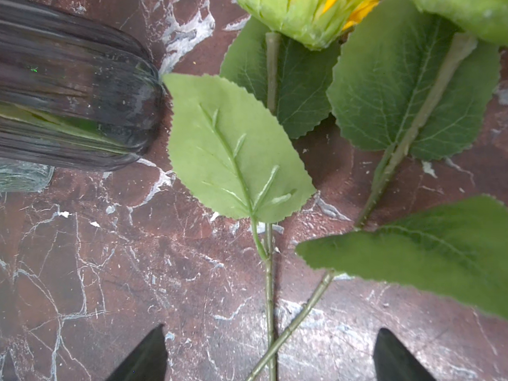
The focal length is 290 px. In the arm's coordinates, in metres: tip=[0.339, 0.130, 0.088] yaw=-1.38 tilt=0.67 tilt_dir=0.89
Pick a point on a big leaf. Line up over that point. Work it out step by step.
Big leaf: pixel (394, 49)
Spot straight below the gripper: (329, 280)
Gap right in the image ≈ 0.036 m
Gap up in the image ≈ 0.107 m
Image right, in the arm's axes = (cos(yaw), sin(yaw)) = (cos(-1.38), sin(-1.38)) = (0.190, -0.982)
Image up, in the arm's axes = (-sin(yaw), cos(yaw)) = (0.982, 0.190)
Move = gap right × image right + gap up × image up = 0.036 × (0.190, -0.982) + 0.107 × (0.982, 0.190) = (0.112, -0.015) m
Goal = tip + move = (0.339, 0.130) + (0.112, -0.015) = (0.451, 0.115) m
Distance to move = √(0.112² + (-0.015)²) = 0.113 m
Already lined up (within 0.02 m)? 0.113 ≥ 0.02, so no
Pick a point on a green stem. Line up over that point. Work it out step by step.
Green stem: pixel (465, 42)
Spot straight below the gripper: (329, 280)
Gap right in the image ≈ 0.063 m
Gap up in the image ≈ 0.103 m
Image right, in the arm's axes = (cos(yaw), sin(yaw)) = (cos(-1.38), sin(-1.38)) = (0.190, -0.982)
Image up, in the arm's axes = (-sin(yaw), cos(yaw)) = (0.982, 0.190)
Move = gap right × image right + gap up × image up = 0.063 × (0.190, -0.982) + 0.103 × (0.982, 0.190) = (0.113, -0.042) m
Goal = tip + move = (0.339, 0.130) + (0.113, -0.042) = (0.452, 0.088) m
Distance to move = √(0.113² + (-0.042)²) = 0.121 m
Already lined up (within 0.02 m)? 0.121 ≥ 0.02, so no
